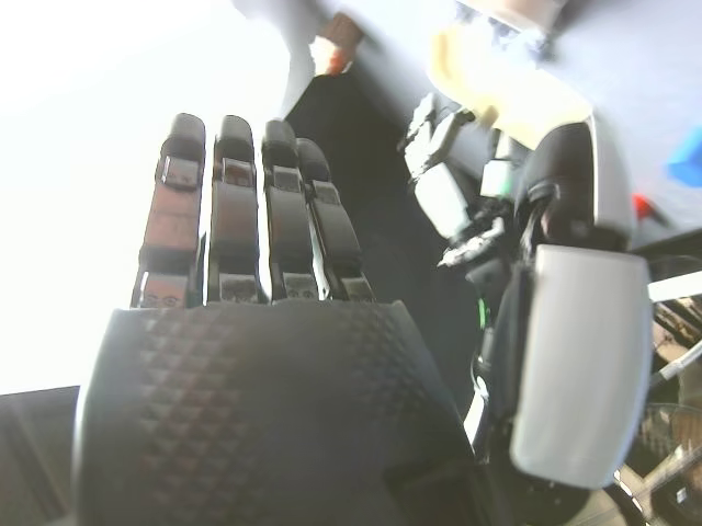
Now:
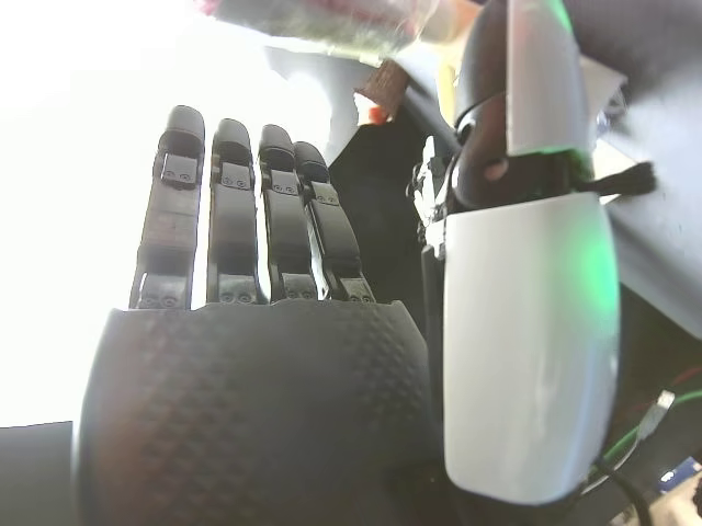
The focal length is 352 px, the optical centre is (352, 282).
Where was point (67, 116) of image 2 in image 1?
[22, 43]
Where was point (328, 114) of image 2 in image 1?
[287, 62]
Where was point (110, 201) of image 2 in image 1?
[67, 141]
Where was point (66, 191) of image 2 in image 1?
[18, 128]
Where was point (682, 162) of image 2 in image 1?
[597, 78]
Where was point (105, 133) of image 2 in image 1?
[64, 64]
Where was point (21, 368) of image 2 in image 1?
out of view
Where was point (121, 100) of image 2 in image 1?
[82, 29]
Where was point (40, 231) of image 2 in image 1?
out of view
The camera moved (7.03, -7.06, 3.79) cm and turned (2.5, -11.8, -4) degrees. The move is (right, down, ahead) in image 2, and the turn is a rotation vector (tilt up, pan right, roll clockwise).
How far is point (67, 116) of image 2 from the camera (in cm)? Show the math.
In image 1: (22, 43)
Lens distortion: too large to triangulate
Estimated depth: about 38.0 cm
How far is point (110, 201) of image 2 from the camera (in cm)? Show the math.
In image 1: (67, 141)
Lens distortion: too large to triangulate
Estimated depth: about 45.3 cm
